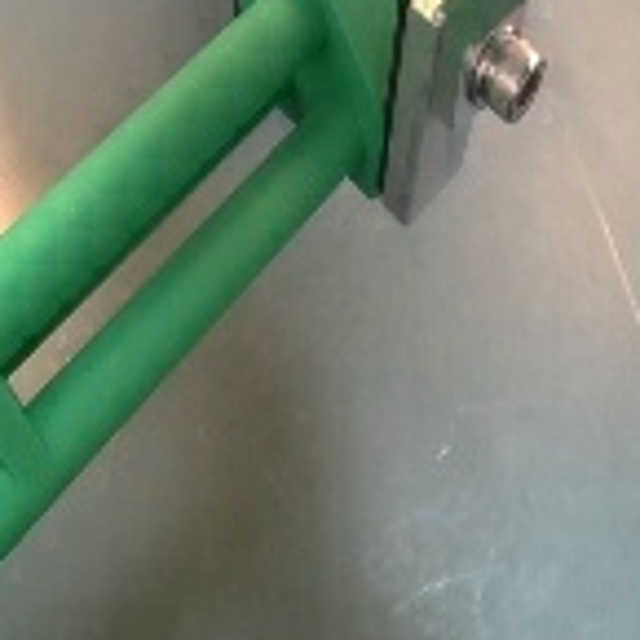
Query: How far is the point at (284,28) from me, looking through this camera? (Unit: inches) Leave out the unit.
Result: 4.9
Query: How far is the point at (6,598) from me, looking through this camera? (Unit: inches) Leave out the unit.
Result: 7.6
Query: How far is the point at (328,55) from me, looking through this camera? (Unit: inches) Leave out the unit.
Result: 5.1
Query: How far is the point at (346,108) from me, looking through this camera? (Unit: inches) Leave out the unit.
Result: 5.3
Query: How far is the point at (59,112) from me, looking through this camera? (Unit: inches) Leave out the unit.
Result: 10.3
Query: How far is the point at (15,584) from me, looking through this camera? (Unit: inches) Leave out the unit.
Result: 7.7
